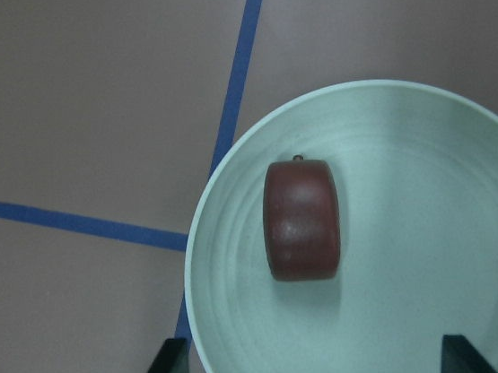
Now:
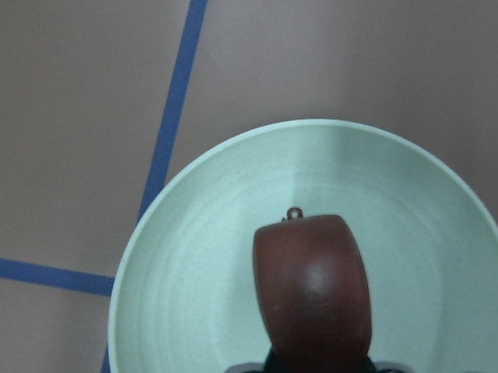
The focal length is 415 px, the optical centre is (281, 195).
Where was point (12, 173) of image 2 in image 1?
[98, 144]
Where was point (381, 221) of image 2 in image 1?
[438, 180]
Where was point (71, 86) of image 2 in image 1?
[145, 64]
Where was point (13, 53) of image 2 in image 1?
[96, 38]
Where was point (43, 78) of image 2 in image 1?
[121, 58]
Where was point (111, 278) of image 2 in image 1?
[186, 234]
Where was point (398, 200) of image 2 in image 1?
[456, 159]
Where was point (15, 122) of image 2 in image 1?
[99, 99]
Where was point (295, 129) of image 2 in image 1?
[351, 91]
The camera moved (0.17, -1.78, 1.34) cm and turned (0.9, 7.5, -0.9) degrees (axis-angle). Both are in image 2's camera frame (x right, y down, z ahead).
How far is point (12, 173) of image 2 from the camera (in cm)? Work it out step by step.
Same point in image 1: (98, 144)
Lens distortion: small
With the camera's turn undone = (98, 144) rotated by (-0.9, -7.5, 0.9) degrees = (30, 144)
Parallax in y = 144 - 173 = -29 px
Pixels from centre = 144 - 195 = -51 px
Depth = (focal length * move down - pixels from centre * move ahead) / parallax = (415 * (-1.78) - (-51) * 1.34) / (-29) = (-738.7 - (-68.34)) / (-29) = -670.36 / (-29) = 23.1 cm
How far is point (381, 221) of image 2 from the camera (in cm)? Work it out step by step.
Same point in image 1: (438, 180)
Lens distortion: small
With the camera's turn undone = (438, 180) rotated by (-0.9, -7.5, 0.9) degrees = (379, 189)
Parallax in y = 189 - 221 = -32 px
Pixels from centre = 189 - 195 = -6 px
Depth = (focal length * move down - pixels from centre * move ahead) / parallax = (415 * (-1.78) - (-6) * 1.34) / (-32) = (-738.7 - (-8.04)) / (-32) = -730.66 / (-32) = 22.8 cm
